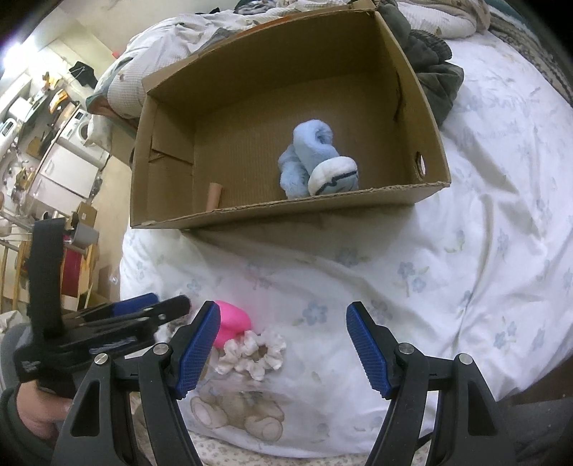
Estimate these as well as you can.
The distance between the camera and point <287, 144> comes out to 0.234 m.
From the lens, point <212, 134> is about 0.274 m away.
By my estimate, point <431, 293> is 0.160 m from the camera.
The distance between the lens and point <215, 383> is 0.197 m.
In camera coordinates, point <428, 208> has a depth of 0.179 m.
In this image, the depth of point <212, 419> is roughly 0.185 m.
